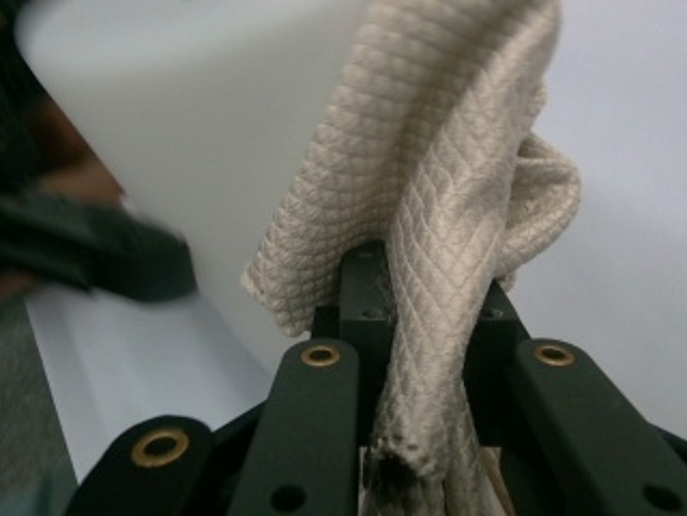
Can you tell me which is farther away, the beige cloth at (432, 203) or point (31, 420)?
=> My answer is point (31, 420).
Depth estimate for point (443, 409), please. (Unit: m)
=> Close to 0.072 metres.
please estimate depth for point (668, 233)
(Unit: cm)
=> 16.2 centimetres from the camera.
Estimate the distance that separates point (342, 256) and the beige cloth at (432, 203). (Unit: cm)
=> That's roughly 2.4 centimetres.
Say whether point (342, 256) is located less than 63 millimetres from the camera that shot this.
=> no
